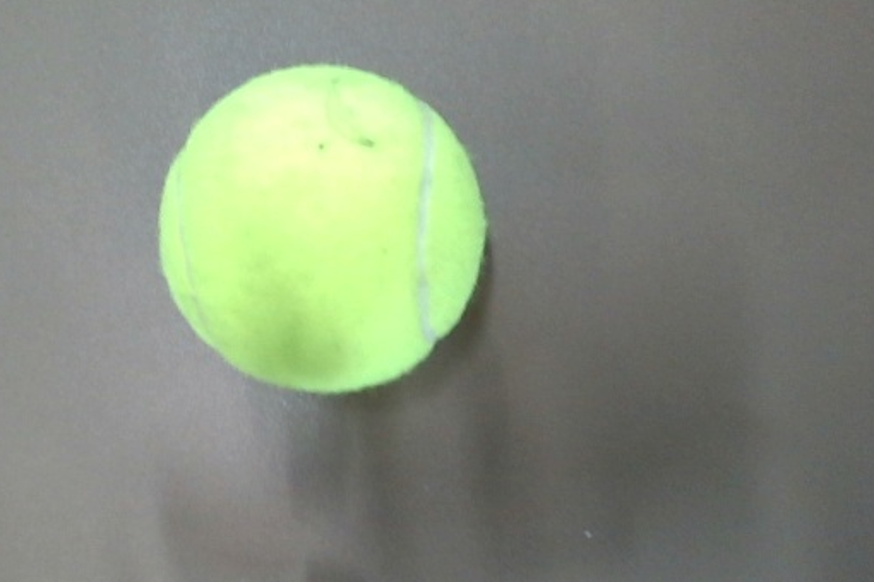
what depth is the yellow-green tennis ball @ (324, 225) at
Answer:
12.8 centimeters, roughly.
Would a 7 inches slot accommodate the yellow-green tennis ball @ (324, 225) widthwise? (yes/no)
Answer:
Yes.
